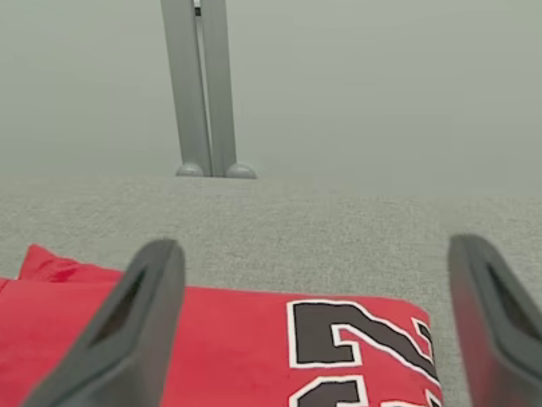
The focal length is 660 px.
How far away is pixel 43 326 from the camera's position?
27.8cm

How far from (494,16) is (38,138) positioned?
597 mm

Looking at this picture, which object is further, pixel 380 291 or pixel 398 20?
pixel 398 20

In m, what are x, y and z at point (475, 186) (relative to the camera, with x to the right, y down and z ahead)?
(0.254, -0.020, 0.812)

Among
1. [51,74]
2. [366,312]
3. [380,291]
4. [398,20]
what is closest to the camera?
[366,312]

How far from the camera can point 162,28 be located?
79.9 centimetres

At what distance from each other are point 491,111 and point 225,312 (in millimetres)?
583

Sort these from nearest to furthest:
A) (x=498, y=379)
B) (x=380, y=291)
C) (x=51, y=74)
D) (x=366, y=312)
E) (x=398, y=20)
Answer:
(x=498, y=379) → (x=366, y=312) → (x=380, y=291) → (x=398, y=20) → (x=51, y=74)

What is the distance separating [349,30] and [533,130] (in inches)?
9.79

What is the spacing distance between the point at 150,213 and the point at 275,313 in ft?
0.616

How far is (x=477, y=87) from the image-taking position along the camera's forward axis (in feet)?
2.518

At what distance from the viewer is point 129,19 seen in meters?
0.802

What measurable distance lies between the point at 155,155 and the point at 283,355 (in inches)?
25.25

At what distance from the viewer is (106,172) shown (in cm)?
90.2

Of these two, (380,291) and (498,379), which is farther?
(380,291)

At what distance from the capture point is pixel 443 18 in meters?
0.739

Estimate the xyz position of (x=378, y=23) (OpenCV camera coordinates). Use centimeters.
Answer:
(12.3, -20.5, 75.4)

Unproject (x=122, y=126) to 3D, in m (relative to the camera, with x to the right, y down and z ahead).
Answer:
(-0.192, -0.099, 0.867)

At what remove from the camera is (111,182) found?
0.514m

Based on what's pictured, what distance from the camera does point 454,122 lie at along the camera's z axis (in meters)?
0.790

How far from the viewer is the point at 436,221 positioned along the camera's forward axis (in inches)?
16.95

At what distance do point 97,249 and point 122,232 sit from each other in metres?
0.028
